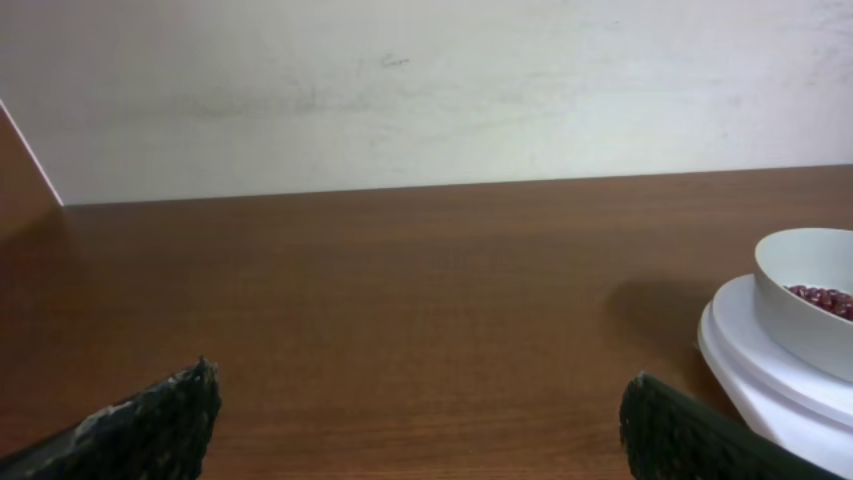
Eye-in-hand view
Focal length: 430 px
Can you confirm the white digital scale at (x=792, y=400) lies to the right of the end effector?
=> yes
Could you estimate how far the white digital scale is from the camera, in cm?
=> about 25.2 centimeters
Figure out whether the bowl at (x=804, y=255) lies left or right of the hand.
=> right
If the hand keeps moving straight where it points, how far until the fingertips are level with the bowl, in cm?
=> about 20.1 centimeters
